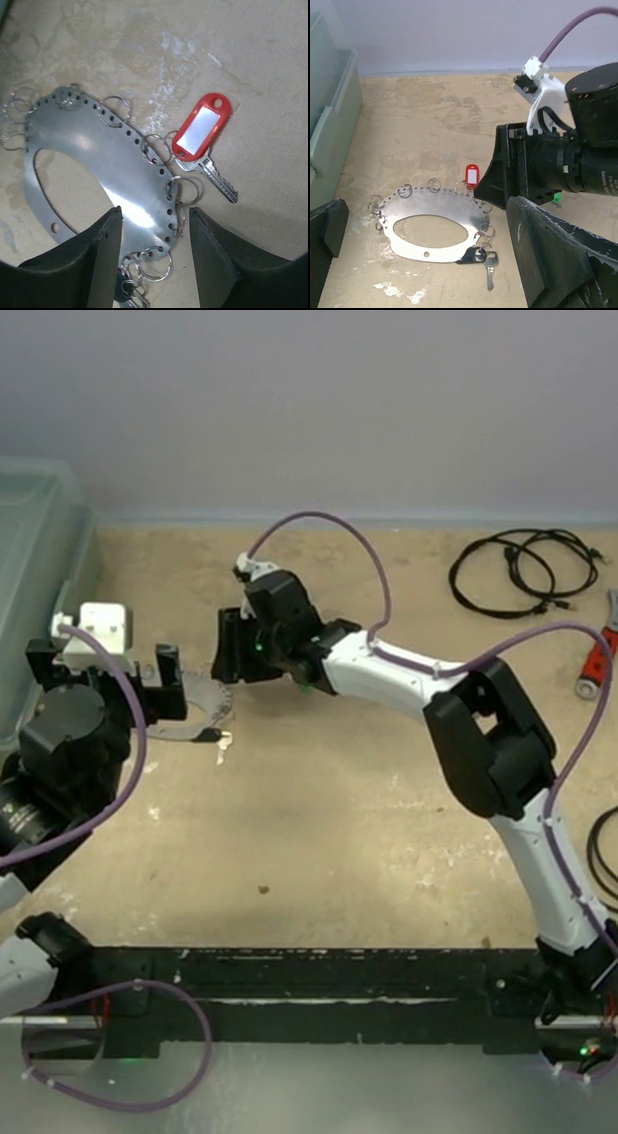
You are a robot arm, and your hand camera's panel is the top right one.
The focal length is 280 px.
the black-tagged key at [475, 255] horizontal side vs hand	right
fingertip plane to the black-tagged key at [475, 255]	76 mm
